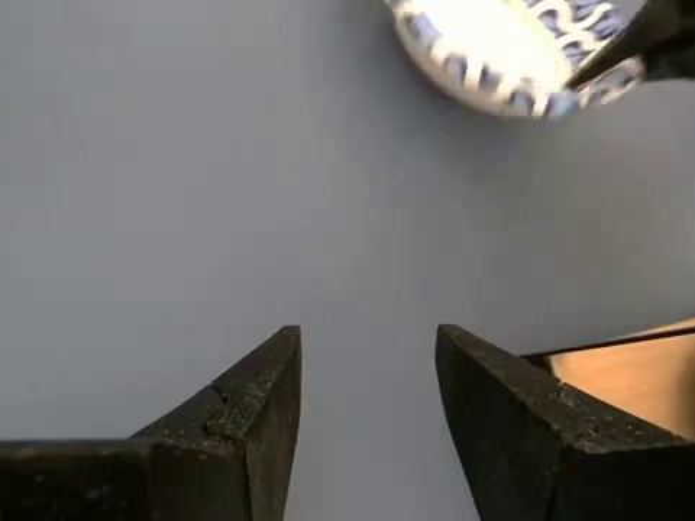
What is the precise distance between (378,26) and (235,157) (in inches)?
5.50

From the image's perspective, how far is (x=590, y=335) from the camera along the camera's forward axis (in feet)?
0.972

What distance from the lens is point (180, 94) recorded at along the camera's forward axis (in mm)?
204

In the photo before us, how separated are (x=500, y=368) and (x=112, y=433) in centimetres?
13.4

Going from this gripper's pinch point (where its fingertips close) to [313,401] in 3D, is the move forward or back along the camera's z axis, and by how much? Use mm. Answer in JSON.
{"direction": "forward", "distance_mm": 83}

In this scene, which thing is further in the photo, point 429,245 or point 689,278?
point 689,278

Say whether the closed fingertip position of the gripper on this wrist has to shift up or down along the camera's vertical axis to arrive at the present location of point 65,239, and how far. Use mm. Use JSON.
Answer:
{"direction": "up", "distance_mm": 28}

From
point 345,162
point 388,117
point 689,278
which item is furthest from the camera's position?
point 689,278

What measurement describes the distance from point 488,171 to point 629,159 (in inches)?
6.82

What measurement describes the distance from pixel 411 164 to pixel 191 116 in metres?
0.120

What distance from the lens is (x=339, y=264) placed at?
0.219 m

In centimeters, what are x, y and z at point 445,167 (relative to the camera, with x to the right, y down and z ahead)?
(5.6, -5.4, 27.5)

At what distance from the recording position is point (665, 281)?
36.1cm

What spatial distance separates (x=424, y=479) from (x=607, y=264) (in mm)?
211

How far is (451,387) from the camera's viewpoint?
95 mm

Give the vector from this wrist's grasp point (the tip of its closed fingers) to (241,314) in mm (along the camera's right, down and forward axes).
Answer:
(-49, 2, 78)

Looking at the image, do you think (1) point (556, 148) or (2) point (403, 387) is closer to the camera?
(2) point (403, 387)

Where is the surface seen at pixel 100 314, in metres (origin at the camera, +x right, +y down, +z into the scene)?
(-0.088, 0.019, 0.162)

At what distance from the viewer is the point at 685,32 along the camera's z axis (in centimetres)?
24.4

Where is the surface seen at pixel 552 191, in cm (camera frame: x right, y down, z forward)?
(13.8, -4.6, 32.2)

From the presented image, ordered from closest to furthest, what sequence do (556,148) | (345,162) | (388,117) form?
(345,162) < (388,117) < (556,148)

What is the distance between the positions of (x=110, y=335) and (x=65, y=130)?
81 millimetres

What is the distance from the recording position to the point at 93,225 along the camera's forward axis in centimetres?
17.0

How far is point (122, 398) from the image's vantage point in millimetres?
158

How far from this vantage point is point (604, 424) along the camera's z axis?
0.063 metres

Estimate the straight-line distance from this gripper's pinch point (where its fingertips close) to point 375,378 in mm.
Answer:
107

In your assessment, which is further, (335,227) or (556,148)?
(556,148)
